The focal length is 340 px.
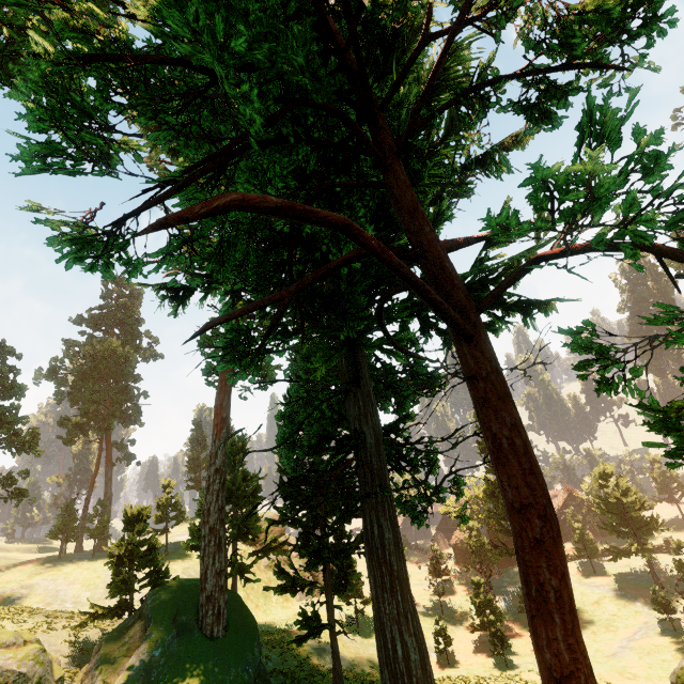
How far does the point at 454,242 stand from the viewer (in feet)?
16.5

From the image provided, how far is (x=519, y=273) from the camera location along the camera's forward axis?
396 cm

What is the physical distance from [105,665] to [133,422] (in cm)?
3952

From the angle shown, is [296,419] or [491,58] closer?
[491,58]

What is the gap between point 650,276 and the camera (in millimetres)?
78375

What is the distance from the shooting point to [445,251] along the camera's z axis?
14.9ft

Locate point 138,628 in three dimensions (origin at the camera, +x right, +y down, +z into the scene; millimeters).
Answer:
(-11581, 16322, 19453)

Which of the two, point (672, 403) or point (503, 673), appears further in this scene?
point (503, 673)

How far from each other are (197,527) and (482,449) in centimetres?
3578

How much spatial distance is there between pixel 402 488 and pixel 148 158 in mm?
33732

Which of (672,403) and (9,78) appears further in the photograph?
(9,78)

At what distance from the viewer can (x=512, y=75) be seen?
5469mm

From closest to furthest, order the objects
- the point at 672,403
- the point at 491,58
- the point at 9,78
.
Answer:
the point at 672,403 → the point at 491,58 → the point at 9,78

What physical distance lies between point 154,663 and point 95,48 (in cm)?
2469

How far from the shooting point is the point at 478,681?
26.4 meters

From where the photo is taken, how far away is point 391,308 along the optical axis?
12.6 meters

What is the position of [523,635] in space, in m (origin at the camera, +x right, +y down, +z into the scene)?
(19.37, 31.36, 36.56)

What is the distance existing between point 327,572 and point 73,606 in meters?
24.7

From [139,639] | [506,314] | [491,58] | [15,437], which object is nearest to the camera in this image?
[491,58]

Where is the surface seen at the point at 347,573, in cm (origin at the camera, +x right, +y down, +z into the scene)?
(43, 1709, 2527)

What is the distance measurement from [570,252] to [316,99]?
136 inches

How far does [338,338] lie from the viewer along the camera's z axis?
12883 millimetres

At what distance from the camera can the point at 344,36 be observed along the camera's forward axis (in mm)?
8336
